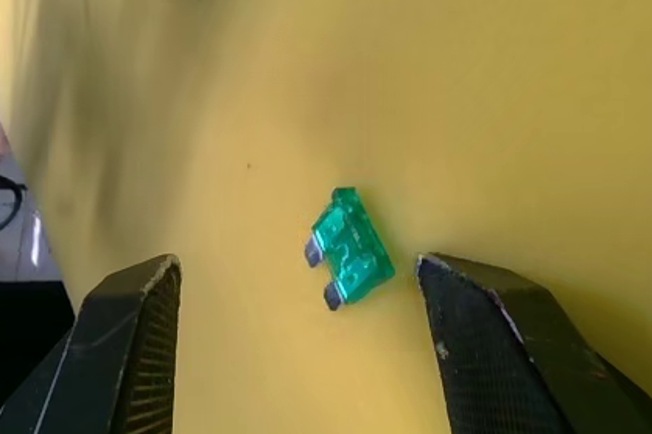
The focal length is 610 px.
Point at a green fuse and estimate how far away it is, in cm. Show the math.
Pixel: (352, 249)
Opposite edges: (325, 211), (366, 296)
Size in pixels = sqrt((366 - 325)^2 + (296 - 211)^2) = 94 px
True size: about 1.8 cm
Distance from the camera = focal length * true size / size in pixels = 610 * 1.8 / 94 = 11.7 cm
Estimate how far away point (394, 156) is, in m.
0.11
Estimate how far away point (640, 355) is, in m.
0.07
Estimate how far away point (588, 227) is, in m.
0.08
